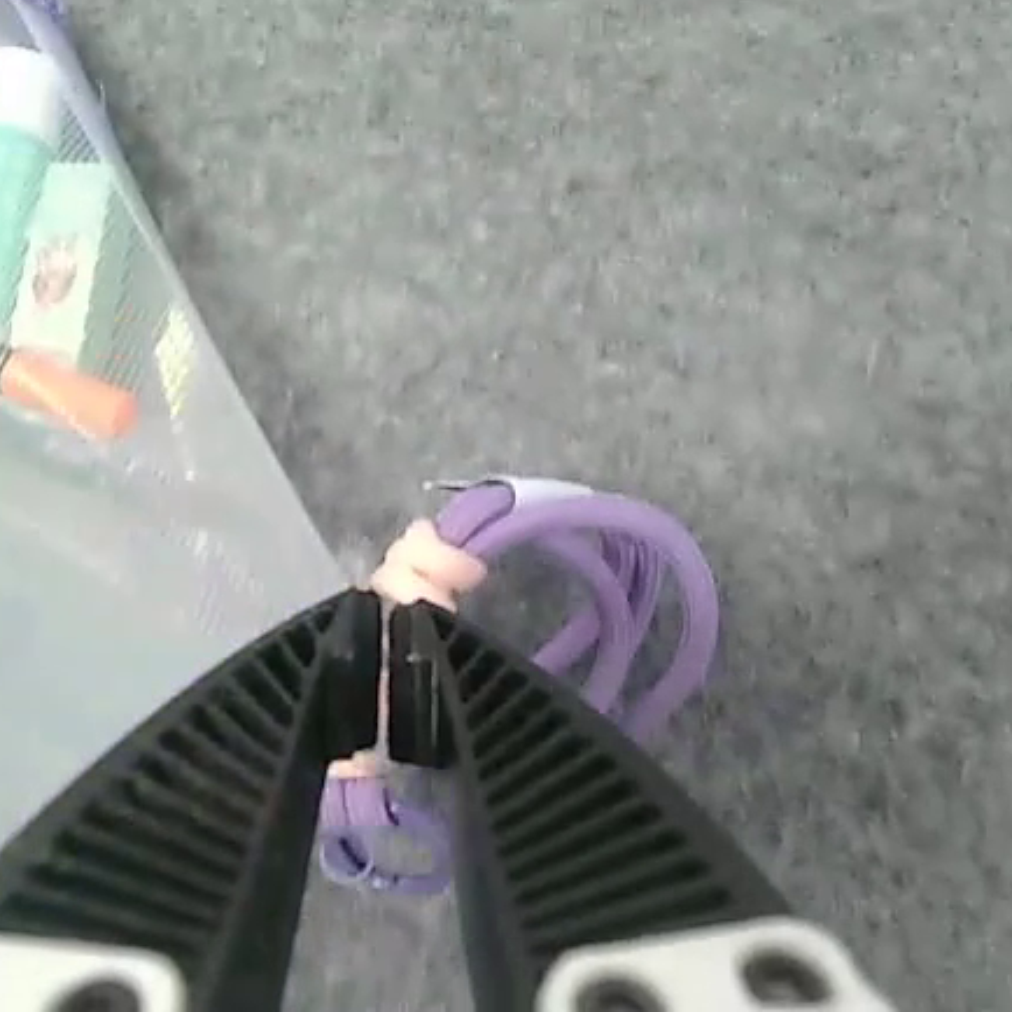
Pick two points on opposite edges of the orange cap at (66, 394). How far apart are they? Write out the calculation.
Real size ≈ 3.1 cm
Opposite edges: (3, 367), (133, 423)
Size in pixels = √((133 - 3)² + (423 - 367)²) = 142 px
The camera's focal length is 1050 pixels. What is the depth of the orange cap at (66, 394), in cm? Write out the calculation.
Distance from the camera = focal length × real size / size in pixels = 1050 × 3.1 / 142 = 22.9 cm
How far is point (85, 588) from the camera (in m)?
0.214
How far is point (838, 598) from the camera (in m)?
0.216
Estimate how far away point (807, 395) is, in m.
0.235
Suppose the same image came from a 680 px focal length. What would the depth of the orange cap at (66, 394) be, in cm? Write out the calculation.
Distance from the camera = focal length × real size / size in pixels = 680 × 3.1 / 142 = 14.8 cm
